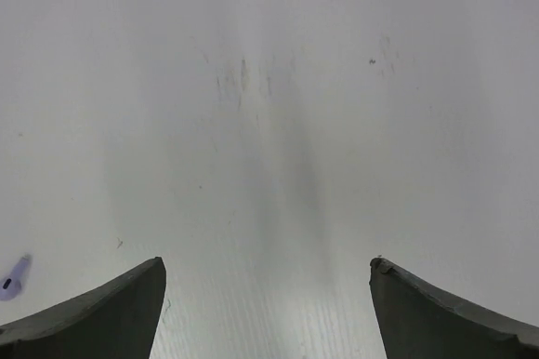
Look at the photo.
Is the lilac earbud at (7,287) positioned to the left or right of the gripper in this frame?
Left, I think.
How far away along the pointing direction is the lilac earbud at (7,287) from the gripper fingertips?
Approx. 0.045 metres.
